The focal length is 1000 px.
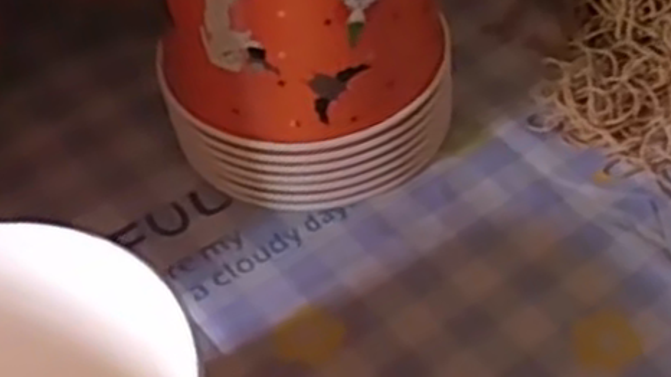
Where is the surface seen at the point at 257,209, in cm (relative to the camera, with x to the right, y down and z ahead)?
(-4.3, 1.2, 58.3)

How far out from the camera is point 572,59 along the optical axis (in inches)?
24.58

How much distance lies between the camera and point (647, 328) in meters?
0.500

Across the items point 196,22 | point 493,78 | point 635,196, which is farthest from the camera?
point 493,78

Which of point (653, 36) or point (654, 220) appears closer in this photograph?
point (654, 220)

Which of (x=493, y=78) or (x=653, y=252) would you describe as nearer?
(x=653, y=252)

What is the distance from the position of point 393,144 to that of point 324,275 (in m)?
0.081

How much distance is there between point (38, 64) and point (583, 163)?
347mm

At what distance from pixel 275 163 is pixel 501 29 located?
7.99 inches

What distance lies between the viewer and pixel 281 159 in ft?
1.823

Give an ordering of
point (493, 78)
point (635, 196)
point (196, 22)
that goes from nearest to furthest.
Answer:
point (196, 22)
point (635, 196)
point (493, 78)

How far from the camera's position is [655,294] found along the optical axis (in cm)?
51.1

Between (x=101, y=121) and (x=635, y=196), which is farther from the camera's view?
(x=101, y=121)

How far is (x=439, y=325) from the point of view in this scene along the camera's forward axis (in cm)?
51.3

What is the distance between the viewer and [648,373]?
0.484 meters

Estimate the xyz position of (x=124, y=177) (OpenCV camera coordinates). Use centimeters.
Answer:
(-11.9, -0.7, 60.8)

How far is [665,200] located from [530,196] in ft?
0.259

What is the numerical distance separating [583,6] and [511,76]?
68 mm

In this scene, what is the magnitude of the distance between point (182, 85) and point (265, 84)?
0.057 metres

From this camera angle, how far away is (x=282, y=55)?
1.646 ft

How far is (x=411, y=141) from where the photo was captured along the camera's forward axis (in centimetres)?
57.2

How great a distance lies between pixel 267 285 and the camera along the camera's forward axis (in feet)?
1.788

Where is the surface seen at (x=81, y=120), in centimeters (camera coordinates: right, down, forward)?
(-15.0, -4.2, 63.9)
